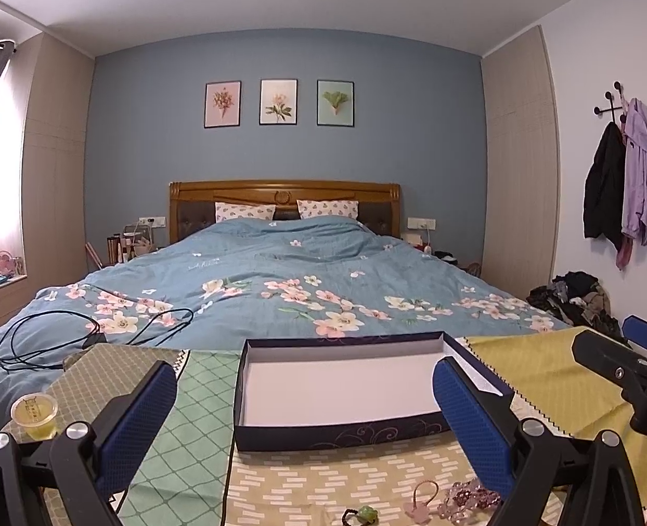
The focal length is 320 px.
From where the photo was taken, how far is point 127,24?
5.391 ft

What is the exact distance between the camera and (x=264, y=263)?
3.975ft

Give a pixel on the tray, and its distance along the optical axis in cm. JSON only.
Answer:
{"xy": [343, 425], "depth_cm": 25.4}

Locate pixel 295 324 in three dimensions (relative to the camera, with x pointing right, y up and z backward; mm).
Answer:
(-60, -130, -670)

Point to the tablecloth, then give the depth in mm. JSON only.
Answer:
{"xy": [290, 482], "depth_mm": 216}

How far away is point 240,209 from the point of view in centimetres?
220.7

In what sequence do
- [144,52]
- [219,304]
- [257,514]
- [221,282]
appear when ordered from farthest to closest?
[144,52], [221,282], [219,304], [257,514]

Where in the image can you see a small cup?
(34, 415)

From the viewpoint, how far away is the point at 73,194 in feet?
6.868

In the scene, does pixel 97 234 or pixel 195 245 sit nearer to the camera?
pixel 195 245

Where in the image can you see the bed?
(279, 279)

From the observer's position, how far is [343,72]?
2287 millimetres

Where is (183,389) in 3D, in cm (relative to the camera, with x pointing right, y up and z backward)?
(-16.4, -15.0, -33.2)

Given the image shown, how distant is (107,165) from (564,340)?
3.100 meters

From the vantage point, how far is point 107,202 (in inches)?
90.62

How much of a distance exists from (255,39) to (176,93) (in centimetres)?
79.9

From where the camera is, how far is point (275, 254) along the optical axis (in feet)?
4.771

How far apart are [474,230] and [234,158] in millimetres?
2119

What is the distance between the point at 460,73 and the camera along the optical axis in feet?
7.710

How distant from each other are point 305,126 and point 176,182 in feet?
3.659

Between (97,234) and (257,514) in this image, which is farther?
(97,234)
